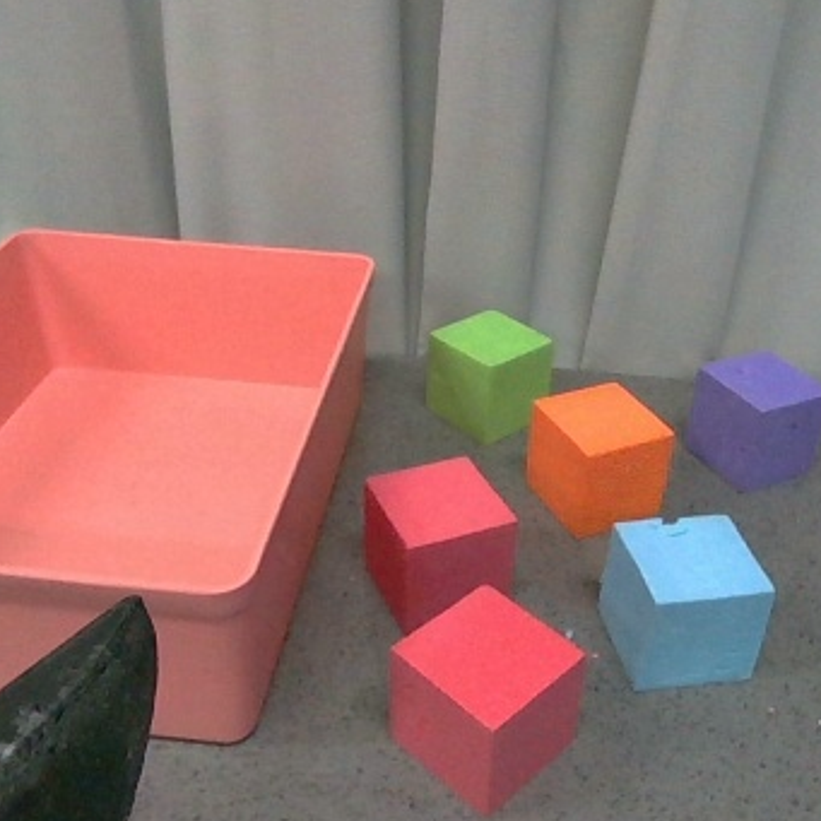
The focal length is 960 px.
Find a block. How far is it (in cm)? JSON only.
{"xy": [487, 684], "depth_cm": 38.9}
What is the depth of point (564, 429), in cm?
55.1
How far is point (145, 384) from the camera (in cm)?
68.1
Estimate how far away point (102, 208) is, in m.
0.708
